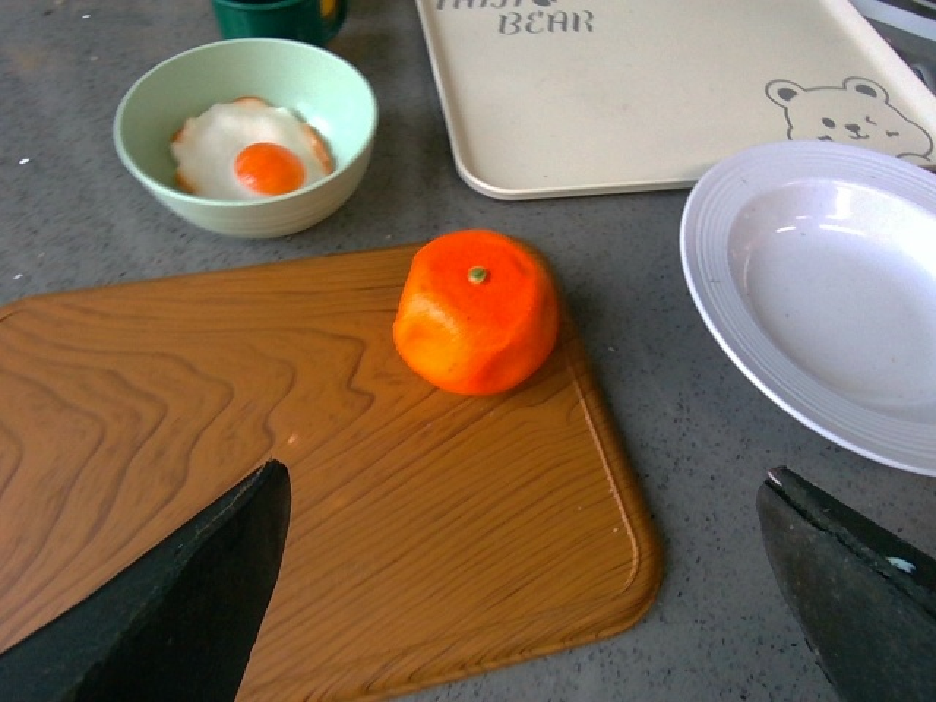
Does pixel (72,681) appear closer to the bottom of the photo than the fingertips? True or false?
True.
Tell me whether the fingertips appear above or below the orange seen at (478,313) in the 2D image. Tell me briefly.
The fingertips appear below the orange seen at (478,313) in the 2D image.
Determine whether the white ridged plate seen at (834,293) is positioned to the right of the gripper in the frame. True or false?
true
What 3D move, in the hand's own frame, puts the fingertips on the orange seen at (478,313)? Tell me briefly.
It's 0.4 cm left, 3.1 cm down and 13.3 cm forward.
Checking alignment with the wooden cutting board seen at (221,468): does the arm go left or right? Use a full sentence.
From the hand's current position, the wooden cutting board seen at (221,468) is to the left.
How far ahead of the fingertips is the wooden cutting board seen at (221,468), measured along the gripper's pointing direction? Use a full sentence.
Projected onto the approach axis, the distance from the fingertips to the wooden cutting board seen at (221,468) comes to 11.3 cm.
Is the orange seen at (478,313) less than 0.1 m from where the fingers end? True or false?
false
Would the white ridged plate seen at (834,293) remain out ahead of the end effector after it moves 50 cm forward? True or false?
false
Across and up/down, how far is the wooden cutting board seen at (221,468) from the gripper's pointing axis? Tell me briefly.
The gripper should go 11.3 cm left and 9.4 cm down.
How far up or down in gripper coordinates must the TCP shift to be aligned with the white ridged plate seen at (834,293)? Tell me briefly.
Shift 6.2 cm down.
